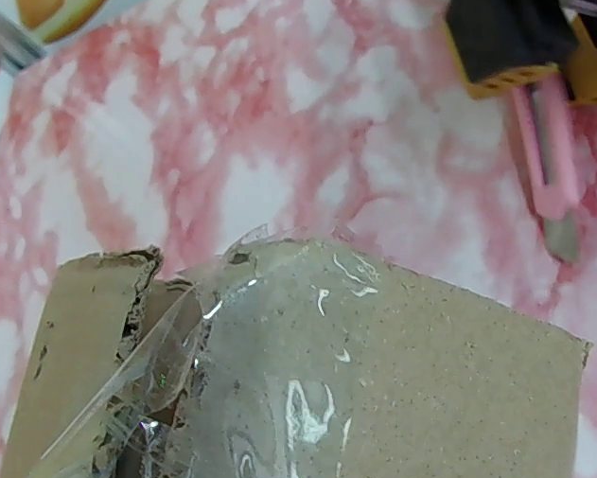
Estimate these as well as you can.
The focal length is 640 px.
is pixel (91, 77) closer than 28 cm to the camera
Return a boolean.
False
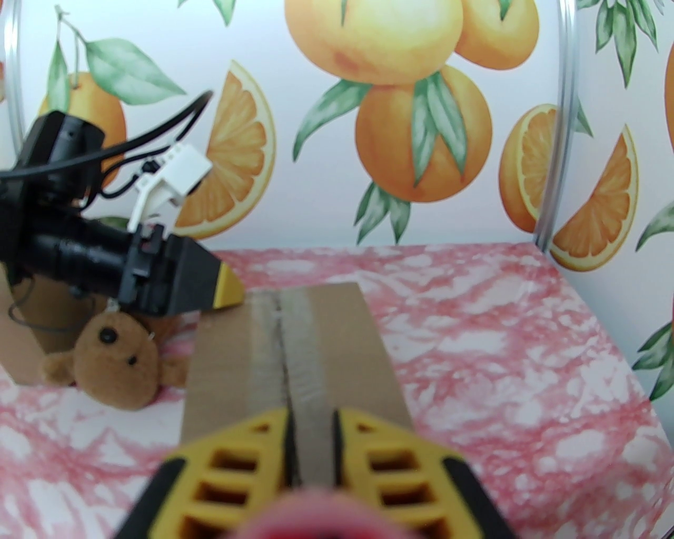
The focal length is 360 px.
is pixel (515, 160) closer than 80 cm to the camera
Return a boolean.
True
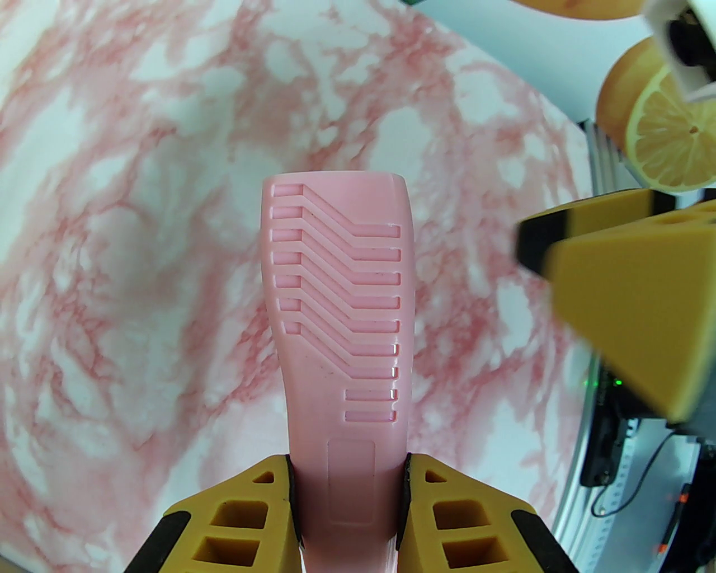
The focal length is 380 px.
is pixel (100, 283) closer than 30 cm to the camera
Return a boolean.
True
